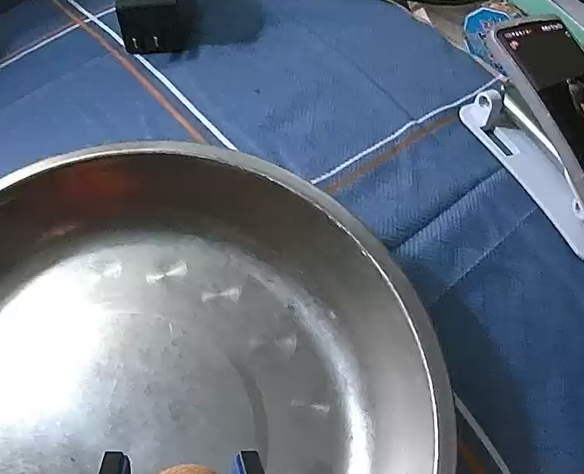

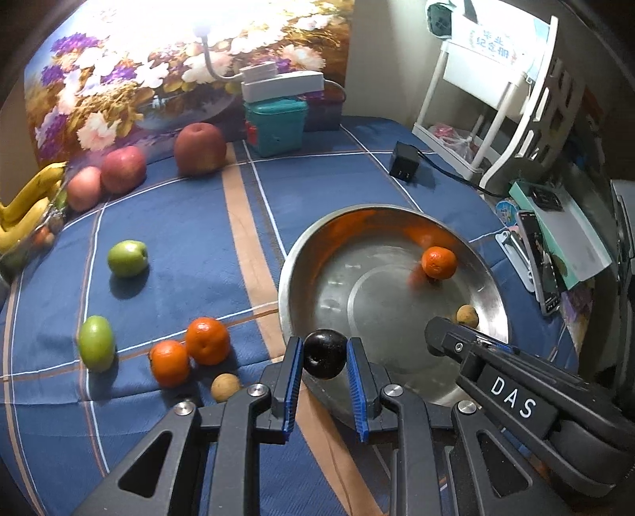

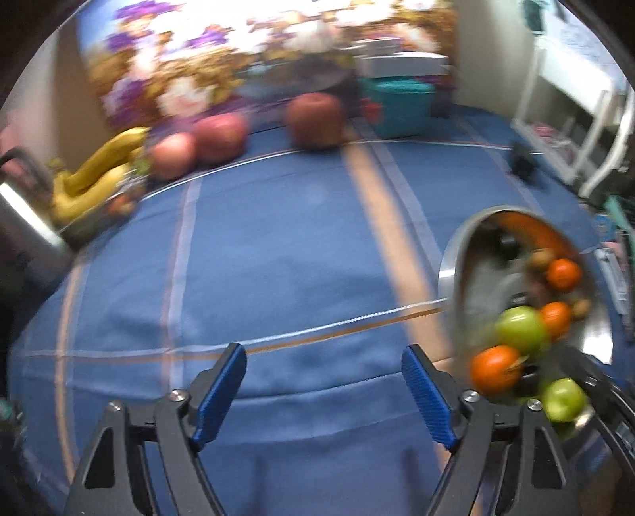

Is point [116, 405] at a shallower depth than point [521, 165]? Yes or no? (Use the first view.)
yes
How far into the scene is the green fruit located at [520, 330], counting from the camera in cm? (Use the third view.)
13.1
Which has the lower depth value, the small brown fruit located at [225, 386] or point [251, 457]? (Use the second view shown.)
point [251, 457]
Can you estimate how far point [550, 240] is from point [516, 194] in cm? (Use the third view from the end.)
2.9
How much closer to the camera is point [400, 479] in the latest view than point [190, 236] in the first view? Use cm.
7.6
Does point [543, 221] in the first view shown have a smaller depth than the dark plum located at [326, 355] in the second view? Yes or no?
no
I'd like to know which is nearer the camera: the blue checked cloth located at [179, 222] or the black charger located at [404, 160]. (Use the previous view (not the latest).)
blue checked cloth
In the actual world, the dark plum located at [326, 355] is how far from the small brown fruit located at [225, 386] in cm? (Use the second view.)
8.3
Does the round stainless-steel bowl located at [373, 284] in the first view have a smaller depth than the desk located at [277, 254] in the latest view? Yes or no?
yes
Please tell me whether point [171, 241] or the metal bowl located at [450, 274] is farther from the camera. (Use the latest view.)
point [171, 241]
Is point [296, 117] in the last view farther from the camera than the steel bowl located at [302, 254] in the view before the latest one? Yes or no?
yes
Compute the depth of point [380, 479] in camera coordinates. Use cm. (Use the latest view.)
12.2
